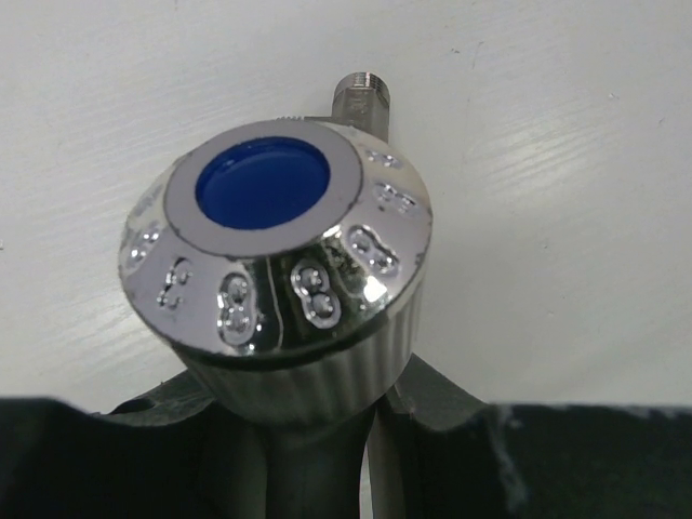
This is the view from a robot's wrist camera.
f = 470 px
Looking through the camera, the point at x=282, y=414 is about 6.9 cm away.
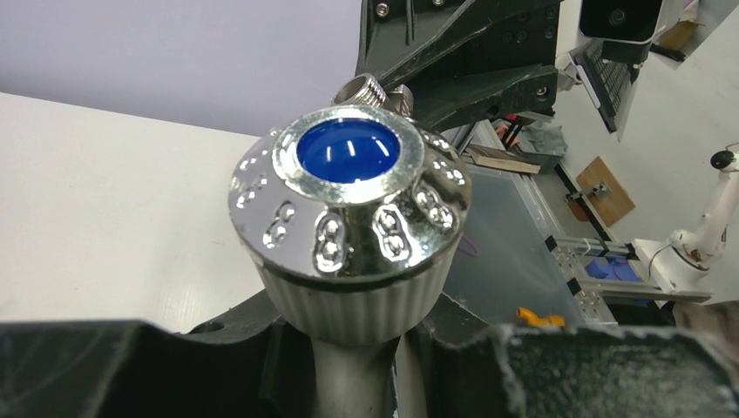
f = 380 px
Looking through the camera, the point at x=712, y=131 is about 192.1 cm away.
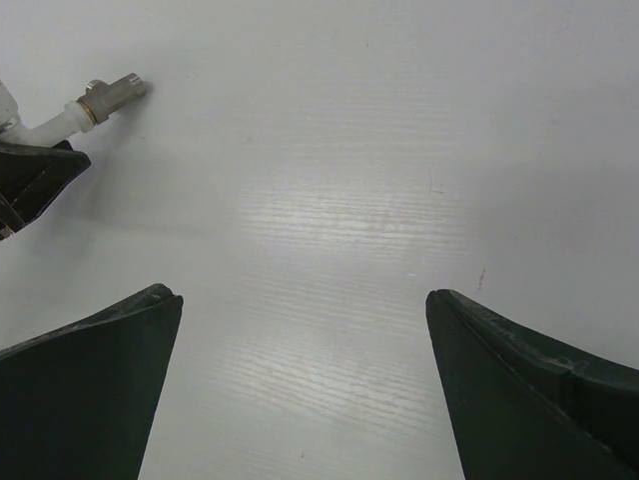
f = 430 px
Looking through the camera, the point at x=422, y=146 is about 30.9 cm away.
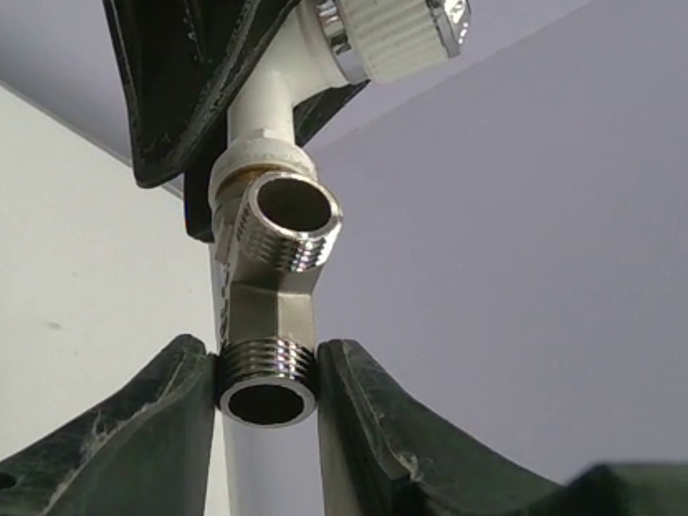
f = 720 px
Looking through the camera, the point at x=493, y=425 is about 75.8 cm away.
